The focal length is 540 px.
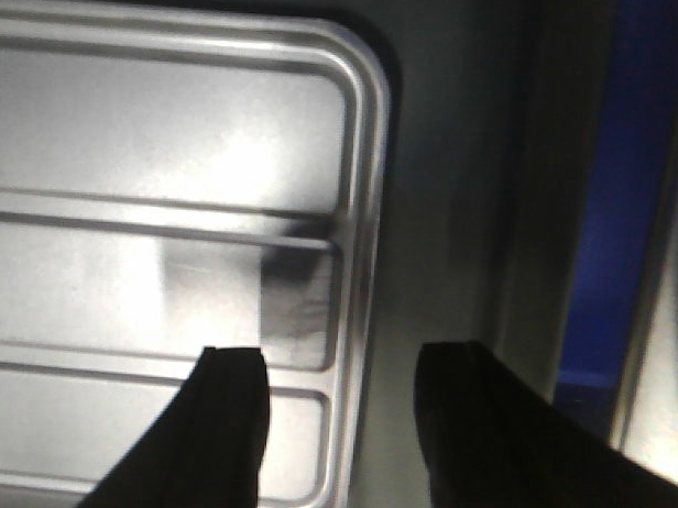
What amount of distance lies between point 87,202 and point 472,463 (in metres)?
0.116

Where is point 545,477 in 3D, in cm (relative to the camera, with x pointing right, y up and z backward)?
(2.5, -2.7, -6.8)

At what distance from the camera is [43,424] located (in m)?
0.160

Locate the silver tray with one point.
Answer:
(150,152)

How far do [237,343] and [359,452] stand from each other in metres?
0.047

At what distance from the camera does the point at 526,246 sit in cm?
14.2

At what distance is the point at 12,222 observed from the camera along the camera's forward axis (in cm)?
14.6

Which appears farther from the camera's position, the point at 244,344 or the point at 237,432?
the point at 244,344

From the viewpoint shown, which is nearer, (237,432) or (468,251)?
(237,432)

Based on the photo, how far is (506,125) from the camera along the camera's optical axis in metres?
0.135

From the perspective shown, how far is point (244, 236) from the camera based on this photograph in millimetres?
143

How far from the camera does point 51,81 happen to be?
0.445 ft

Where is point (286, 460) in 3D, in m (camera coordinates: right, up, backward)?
(-0.015, -0.060, -0.160)

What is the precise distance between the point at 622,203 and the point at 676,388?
51mm

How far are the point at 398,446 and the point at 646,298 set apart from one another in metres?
0.077

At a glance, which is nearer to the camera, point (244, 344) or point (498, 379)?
point (498, 379)

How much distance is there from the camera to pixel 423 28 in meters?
0.130

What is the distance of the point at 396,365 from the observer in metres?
0.153
